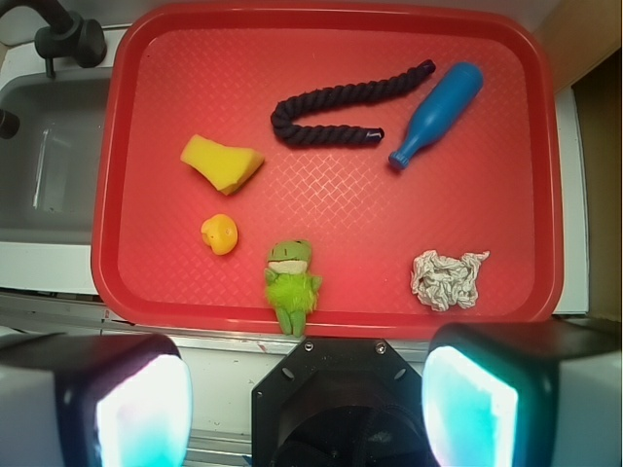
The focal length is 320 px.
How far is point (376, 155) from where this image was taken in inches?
11.64

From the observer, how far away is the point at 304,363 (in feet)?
0.828

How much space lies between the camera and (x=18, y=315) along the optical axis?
0.296 m

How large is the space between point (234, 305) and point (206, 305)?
2.5 centimetres

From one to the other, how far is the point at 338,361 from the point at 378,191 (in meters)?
0.152

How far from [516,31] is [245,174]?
0.301 metres

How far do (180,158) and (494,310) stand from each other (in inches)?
12.38

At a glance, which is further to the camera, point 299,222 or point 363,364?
point 299,222

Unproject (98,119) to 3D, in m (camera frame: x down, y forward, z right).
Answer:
(-0.120, 0.311, -0.199)

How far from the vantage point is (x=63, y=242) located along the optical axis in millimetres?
301

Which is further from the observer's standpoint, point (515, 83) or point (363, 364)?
point (515, 83)

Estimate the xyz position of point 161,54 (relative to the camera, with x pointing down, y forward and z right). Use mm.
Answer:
(-185, 312, -136)

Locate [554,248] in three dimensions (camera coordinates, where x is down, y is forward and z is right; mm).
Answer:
(9, 267, 227)

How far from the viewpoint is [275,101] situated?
0.303 meters

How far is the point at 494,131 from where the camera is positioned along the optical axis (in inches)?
11.62

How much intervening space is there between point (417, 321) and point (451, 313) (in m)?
0.033

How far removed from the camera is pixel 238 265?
28.9cm

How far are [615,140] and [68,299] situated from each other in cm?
53.0

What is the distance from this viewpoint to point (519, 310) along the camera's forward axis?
0.277 metres

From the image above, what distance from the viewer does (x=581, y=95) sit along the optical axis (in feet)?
0.953
